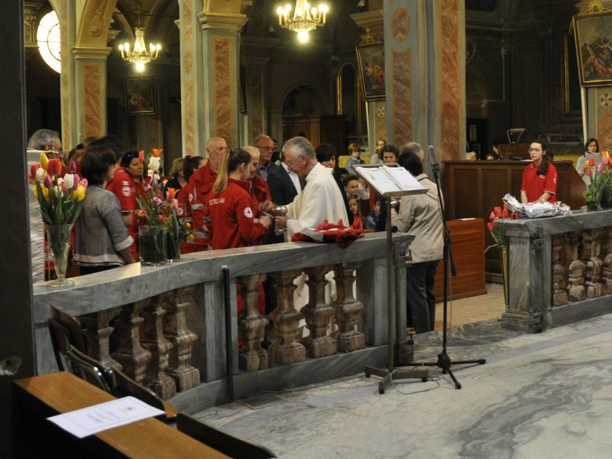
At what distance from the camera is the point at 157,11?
24.1 meters

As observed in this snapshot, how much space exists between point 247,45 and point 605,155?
47.6ft

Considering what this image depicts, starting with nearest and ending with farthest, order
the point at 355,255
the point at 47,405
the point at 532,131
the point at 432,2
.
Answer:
the point at 47,405 < the point at 355,255 < the point at 432,2 < the point at 532,131

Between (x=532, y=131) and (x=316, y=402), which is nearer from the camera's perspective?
(x=316, y=402)

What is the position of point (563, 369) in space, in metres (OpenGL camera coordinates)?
(1.71, -0.93, -5.38)

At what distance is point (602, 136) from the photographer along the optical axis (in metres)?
14.3

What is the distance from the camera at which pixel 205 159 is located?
839 centimetres

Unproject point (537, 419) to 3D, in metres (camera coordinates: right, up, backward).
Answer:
(1.25, -1.03, -4.39)

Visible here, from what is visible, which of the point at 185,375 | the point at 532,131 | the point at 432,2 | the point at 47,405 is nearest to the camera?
the point at 47,405

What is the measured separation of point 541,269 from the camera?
6.76 meters

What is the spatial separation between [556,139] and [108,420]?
19.0 metres

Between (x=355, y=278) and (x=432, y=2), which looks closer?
(x=355, y=278)

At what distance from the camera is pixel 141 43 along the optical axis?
62.1 feet

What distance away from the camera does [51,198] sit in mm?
3956

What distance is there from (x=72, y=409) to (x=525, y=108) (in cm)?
2007

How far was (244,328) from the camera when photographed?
506 centimetres

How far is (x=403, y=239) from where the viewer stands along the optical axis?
5.80 metres

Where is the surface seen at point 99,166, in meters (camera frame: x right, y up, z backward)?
(-1.24, 0.38, -4.85)

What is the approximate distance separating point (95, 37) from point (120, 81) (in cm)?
886

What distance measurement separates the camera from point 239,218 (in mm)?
5866

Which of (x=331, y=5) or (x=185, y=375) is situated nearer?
(x=185, y=375)

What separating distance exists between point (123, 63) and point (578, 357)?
2403cm

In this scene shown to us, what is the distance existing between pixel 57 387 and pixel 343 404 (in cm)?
260
